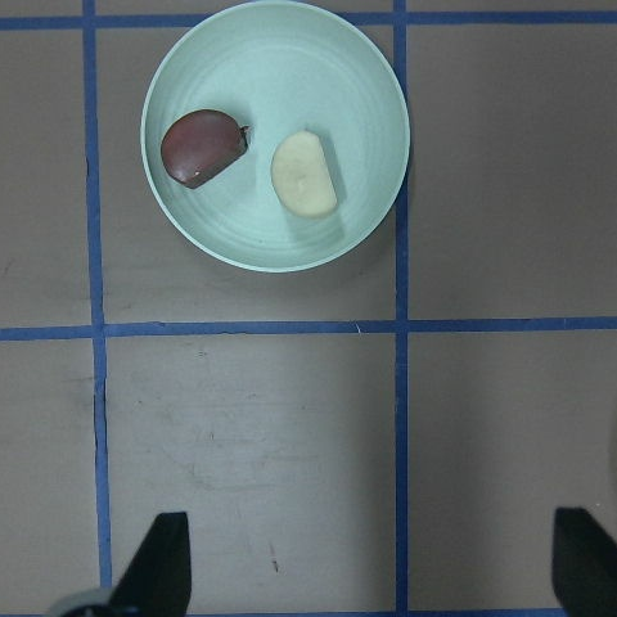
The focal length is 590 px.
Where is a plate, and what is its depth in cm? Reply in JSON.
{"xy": [287, 67], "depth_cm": 46.1}
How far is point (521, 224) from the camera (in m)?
0.47
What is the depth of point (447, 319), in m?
0.48
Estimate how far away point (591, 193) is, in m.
0.47
